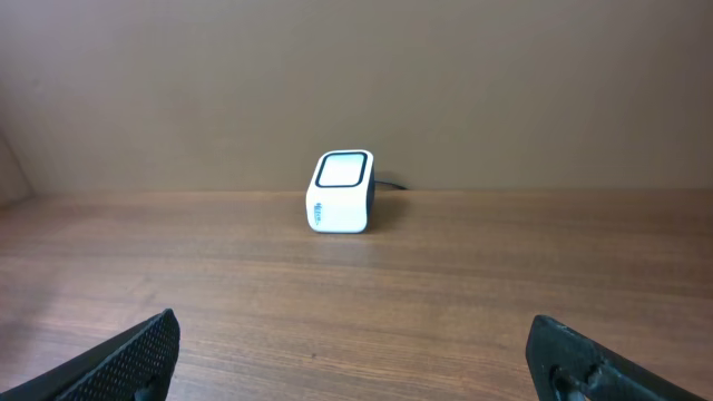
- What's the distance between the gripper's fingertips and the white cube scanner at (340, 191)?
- ~421 mm
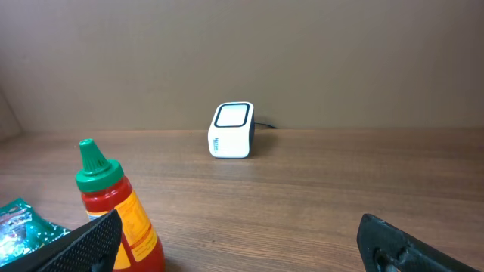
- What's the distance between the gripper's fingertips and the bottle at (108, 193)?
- ~172 mm
